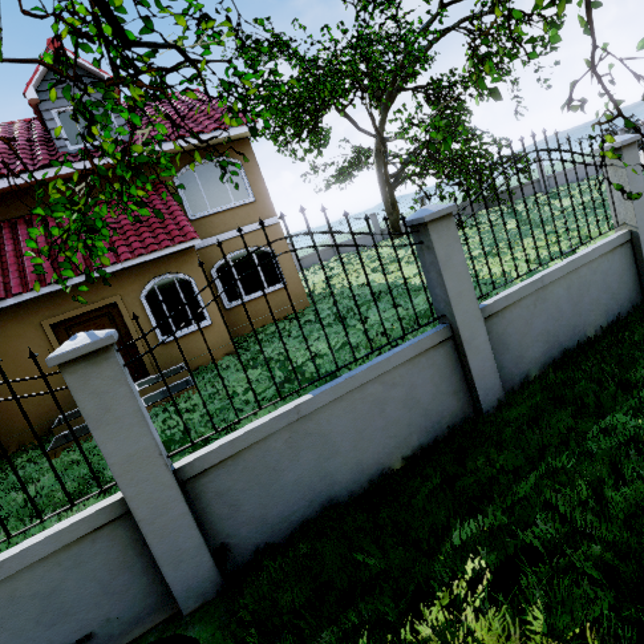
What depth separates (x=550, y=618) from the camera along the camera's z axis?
8.88 ft

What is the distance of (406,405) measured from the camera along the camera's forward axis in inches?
189

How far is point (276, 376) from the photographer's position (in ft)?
28.1

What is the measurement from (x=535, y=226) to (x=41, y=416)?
1630 cm

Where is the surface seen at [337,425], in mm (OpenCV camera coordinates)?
(181, 1076, 4494)

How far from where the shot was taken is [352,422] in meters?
4.56

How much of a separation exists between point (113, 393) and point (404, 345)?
2907 mm

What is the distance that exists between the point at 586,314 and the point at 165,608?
242 inches

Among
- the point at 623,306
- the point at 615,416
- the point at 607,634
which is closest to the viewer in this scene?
the point at 607,634

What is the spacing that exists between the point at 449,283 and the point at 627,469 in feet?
7.87

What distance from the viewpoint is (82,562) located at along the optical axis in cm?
369

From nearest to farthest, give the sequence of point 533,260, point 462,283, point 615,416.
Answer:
point 615,416
point 462,283
point 533,260

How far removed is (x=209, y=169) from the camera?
44.6 feet

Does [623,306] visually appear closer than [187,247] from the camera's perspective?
Yes

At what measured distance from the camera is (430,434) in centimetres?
497

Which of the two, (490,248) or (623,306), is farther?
(490,248)

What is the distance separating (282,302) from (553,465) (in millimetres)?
11734

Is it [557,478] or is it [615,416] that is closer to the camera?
[557,478]

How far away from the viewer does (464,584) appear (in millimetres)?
3035

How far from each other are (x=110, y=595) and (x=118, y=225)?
9988 mm

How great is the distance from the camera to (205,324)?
11.8 metres

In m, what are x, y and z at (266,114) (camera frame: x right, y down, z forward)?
(-0.67, -2.53, 5.12)

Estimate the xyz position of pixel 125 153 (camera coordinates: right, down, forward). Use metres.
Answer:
(-1.89, -1.64, 4.17)
